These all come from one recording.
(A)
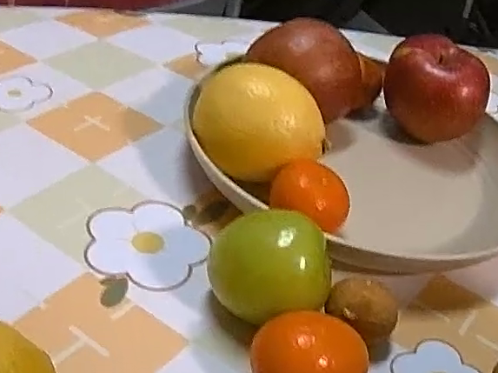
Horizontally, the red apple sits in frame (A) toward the right.
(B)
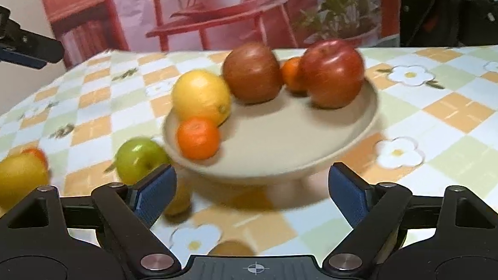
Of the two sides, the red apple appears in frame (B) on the right.
